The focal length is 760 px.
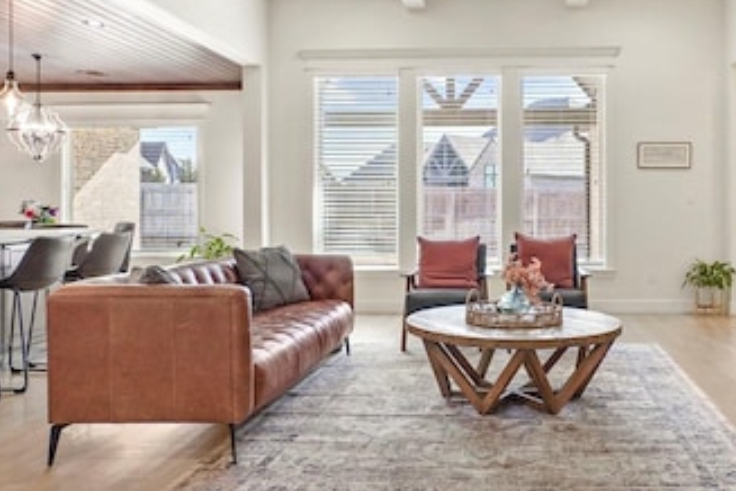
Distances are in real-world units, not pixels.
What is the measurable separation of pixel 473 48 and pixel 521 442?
4828mm

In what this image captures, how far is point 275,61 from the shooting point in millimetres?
7838

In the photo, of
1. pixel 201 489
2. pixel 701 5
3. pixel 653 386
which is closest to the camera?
pixel 201 489

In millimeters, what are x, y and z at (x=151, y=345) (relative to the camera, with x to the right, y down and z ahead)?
(-899, 420, 3500)

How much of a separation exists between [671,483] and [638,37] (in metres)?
5.31

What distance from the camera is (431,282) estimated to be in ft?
20.3

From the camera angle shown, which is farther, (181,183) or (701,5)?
(181,183)

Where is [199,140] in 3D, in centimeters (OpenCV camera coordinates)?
(-190, -123, 922)

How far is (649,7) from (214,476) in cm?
595

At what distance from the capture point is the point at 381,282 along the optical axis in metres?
7.74

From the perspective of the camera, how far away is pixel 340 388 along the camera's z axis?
466cm

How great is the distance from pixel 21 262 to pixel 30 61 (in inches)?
152

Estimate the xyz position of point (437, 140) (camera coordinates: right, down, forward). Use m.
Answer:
(0.72, -1.06, 7.61)

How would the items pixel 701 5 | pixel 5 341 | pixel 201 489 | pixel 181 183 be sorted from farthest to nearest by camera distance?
pixel 181 183, pixel 701 5, pixel 5 341, pixel 201 489

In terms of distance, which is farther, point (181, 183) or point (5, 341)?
point (181, 183)

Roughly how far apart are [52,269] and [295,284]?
150 centimetres

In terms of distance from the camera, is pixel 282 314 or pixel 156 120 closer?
pixel 282 314

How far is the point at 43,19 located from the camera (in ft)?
20.7

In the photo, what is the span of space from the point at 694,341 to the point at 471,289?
6.00ft

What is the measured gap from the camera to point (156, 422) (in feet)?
11.5

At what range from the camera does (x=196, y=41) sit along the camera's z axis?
21.9 feet

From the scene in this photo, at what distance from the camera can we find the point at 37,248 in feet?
16.7

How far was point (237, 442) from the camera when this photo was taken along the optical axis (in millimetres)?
3748
